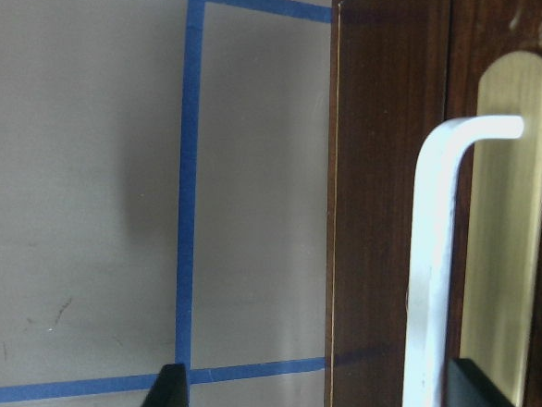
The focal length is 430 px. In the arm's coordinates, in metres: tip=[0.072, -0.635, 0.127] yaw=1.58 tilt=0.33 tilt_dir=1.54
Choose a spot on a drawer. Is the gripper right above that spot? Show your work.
Drawer: pixel (500, 21)
Spot straight below the gripper: (237, 282)
Gap right in the image: about 0.066 m
Gap up in the image: about 0.125 m
Image right, in the arm's axes = (cos(yaw), sin(yaw)) = (cos(1.58), sin(1.58)) = (-0.009, 1.000)
Image up, in the arm's axes = (-sin(yaw), cos(yaw)) = (-1.000, -0.009)
Move = gap right * image right + gap up * image up = 0.066 * (-0.009, 1.000) + 0.125 * (-1.000, -0.009) = (-0.126, 0.065) m
New position = tip + move = (0.072, -0.635) + (-0.126, 0.065) = (-0.054, -0.570) m
Length of the move = sqrt((-0.126)^2 + 0.065^2) = 0.142 m
Lined up (within 0.02 m)? 0.142 >= 0.02, so no
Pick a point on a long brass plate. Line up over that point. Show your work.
Long brass plate: pixel (510, 225)
Spot straight below the gripper: (237, 282)
Gap right in the image: about 0.063 m
Gap up in the image: about 0.054 m
Image right, in the arm's axes = (cos(yaw), sin(yaw)) = (cos(1.58), sin(1.58)) = (-0.009, 1.000)
Image up, in the arm's axes = (-sin(yaw), cos(yaw)) = (-1.000, -0.009)
Move = gap right * image right + gap up * image up = 0.063 * (-0.009, 1.000) + 0.054 * (-1.000, -0.009) = (-0.055, 0.063) m
New position = tip + move = (0.072, -0.635) + (-0.055, 0.063) = (0.017, -0.572) m
Length of the move = sqrt((-0.055)^2 + 0.063^2) = 0.084 m
Lined up before moving (within 0.02 m)? 0.084 >= 0.02, so no
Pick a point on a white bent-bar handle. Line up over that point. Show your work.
White bent-bar handle: pixel (431, 270)
Spot straight below the gripper: (237, 282)
Gap right in the image: about 0.033 m
Gap up in the image: about 0.041 m
Image right, in the arm's axes = (cos(yaw), sin(yaw)) = (cos(1.58), sin(1.58)) = (-0.009, 1.000)
Image up, in the arm's axes = (-sin(yaw), cos(yaw)) = (-1.000, -0.009)
Move = gap right * image right + gap up * image up = 0.033 * (-0.009, 1.000) + 0.041 * (-1.000, -0.009) = (-0.041, 0.033) m
New position = tip + move = (0.072, -0.635) + (-0.041, 0.033) = (0.031, -0.602) m
Length of the move = sqrt((-0.041)^2 + 0.033^2) = 0.053 m
Lined up before moving (within 0.02 m)? 0.053 >= 0.02, so no
